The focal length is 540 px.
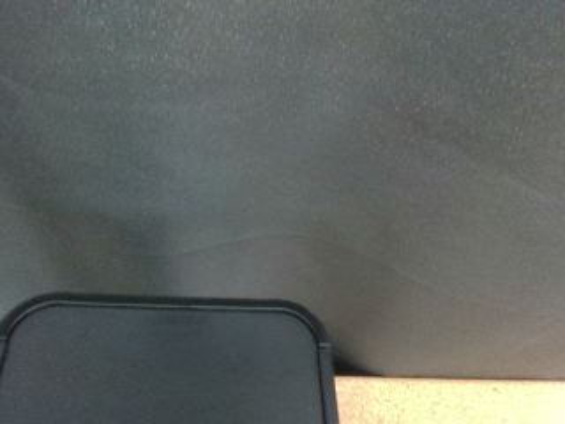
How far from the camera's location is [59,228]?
1.124ft

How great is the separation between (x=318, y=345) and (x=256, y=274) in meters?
0.198

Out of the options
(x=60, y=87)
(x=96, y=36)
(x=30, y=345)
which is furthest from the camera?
(x=60, y=87)

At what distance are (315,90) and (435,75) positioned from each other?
0.055m

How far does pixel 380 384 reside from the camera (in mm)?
527

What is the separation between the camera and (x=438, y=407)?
0.524 meters

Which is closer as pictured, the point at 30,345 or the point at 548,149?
the point at 30,345

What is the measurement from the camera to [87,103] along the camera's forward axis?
24.8 cm

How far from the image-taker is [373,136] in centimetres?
28.2

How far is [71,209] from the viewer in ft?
1.053

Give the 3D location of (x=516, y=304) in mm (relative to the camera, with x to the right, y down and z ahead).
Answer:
(156, 65, 378)

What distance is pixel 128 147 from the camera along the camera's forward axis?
0.894ft

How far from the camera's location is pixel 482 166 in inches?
10.90

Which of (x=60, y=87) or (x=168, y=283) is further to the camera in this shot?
(x=168, y=283)

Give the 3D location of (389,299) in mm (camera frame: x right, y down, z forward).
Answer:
(75, 67, 411)

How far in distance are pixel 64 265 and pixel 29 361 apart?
21.1 cm

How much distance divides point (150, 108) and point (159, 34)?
0.040 metres

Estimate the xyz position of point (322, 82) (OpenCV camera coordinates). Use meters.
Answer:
(0.015, -0.061, 0.255)

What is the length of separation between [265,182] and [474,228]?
125mm

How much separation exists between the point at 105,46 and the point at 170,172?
0.083 metres

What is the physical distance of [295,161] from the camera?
0.302 meters

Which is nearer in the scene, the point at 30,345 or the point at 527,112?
the point at 30,345

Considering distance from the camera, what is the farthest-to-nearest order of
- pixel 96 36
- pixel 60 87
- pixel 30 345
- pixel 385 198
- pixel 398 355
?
pixel 398 355
pixel 385 198
pixel 60 87
pixel 96 36
pixel 30 345
